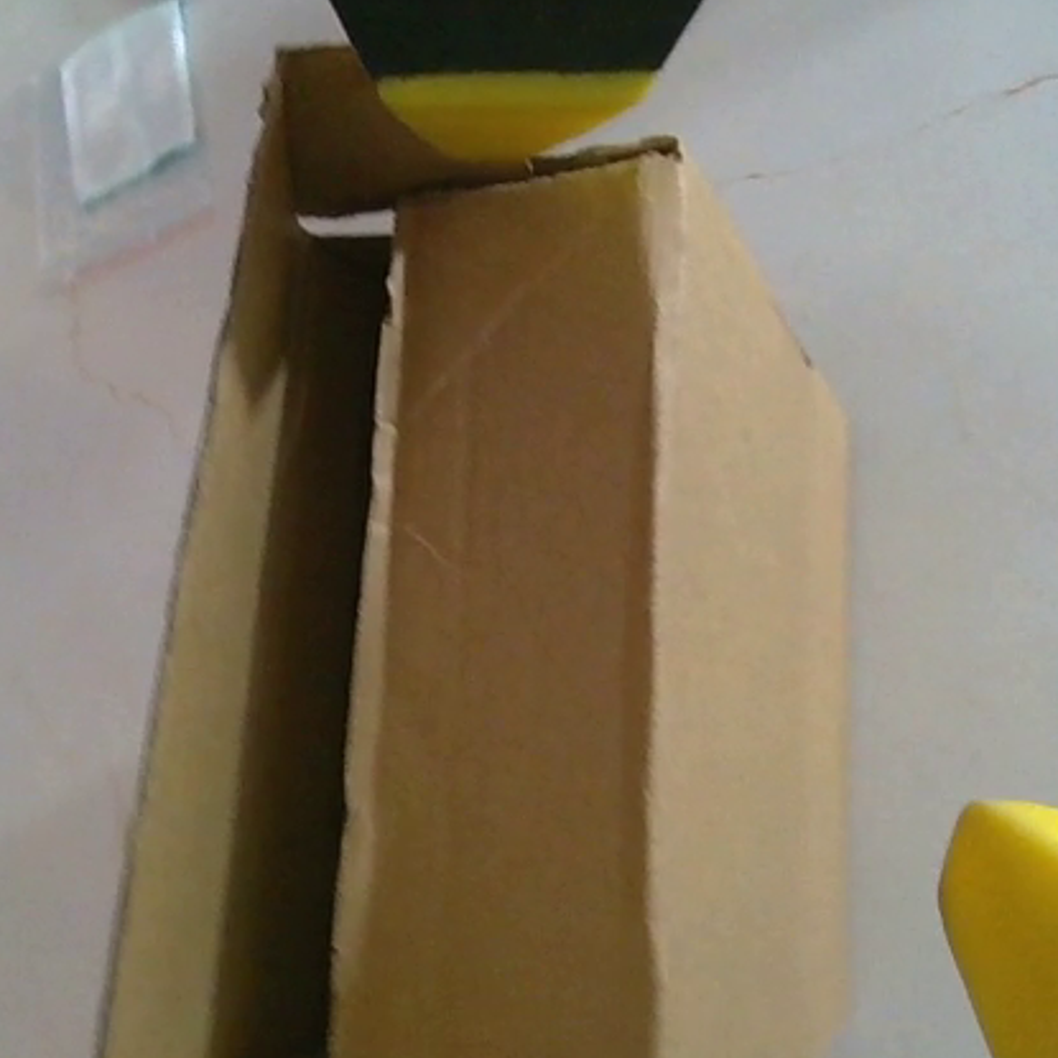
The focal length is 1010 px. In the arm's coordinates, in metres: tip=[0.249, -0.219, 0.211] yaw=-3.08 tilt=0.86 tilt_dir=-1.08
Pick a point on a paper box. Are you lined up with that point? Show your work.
Paper box: at (577, 643)
Going straight down, the gripper lands at: (587, 846)
Gap right in the image ≈ 0.002 m
Gap up in the image ≈ 0.026 m
Image right, in the arm's axes = (cos(yaw), sin(yaw)) = (cos(-3.08), sin(-3.08)) = (-0.998, -0.062)
Image up, in the arm's axes = (-sin(yaw), cos(yaw)) = (0.062, -0.998)
Move = gap right * image right + gap up * image up = 0.002 * (-0.998, -0.062) + 0.026 * (0.062, -0.998) = (0.000, -0.026) m
Target = tip + move = (0.249, -0.219) + (0.000, -0.026) = (0.249, -0.245) m
Distance to move = sqrt(0.000^2 + (-0.026)^2) = 0.026 m
Lined up (within 0.02 m)? 0.026 >= 0.02, so no
